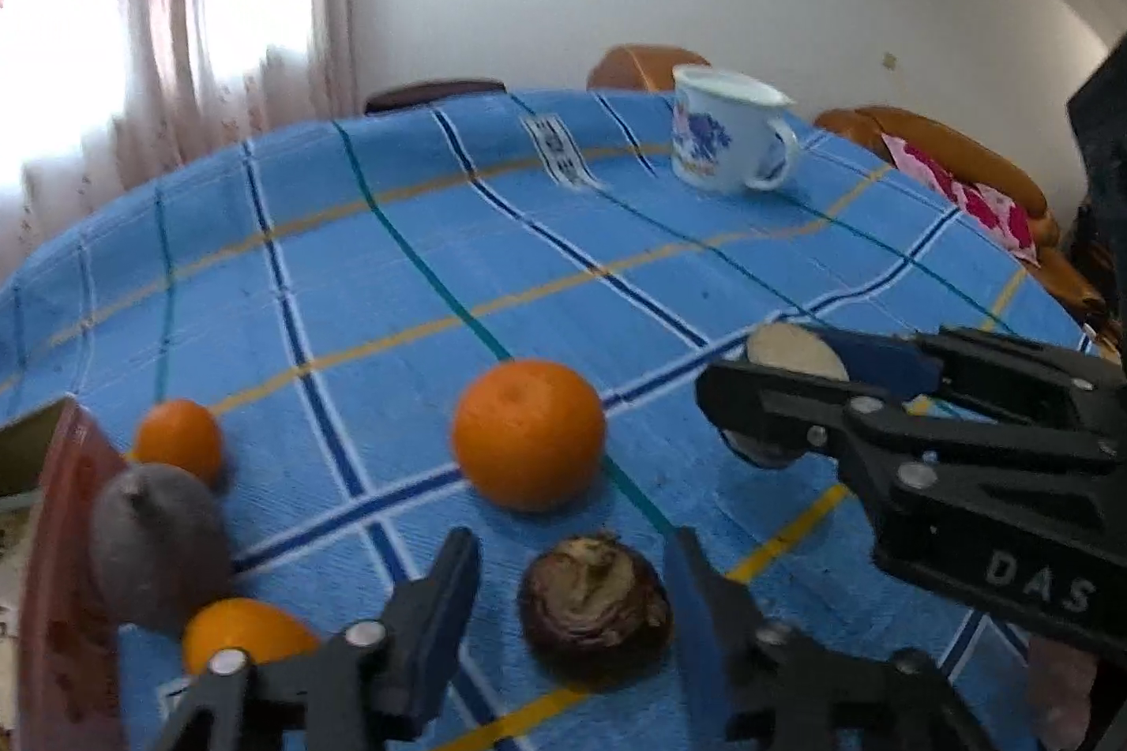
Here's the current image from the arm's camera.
### Which is more close to camera, the dark brown round fruit at (595, 610) or the big orange at (527, 432)?
1: the big orange
2: the dark brown round fruit
2

### For a 0.02 m opening, is the big orange at (527, 432) narrow enough?
1: Yes
2: No
2

### Depth of the pale-topped fruit at (796, 351) from the viewer?
1: 0.127 m
2: 0.222 m
3: 0.389 m
1

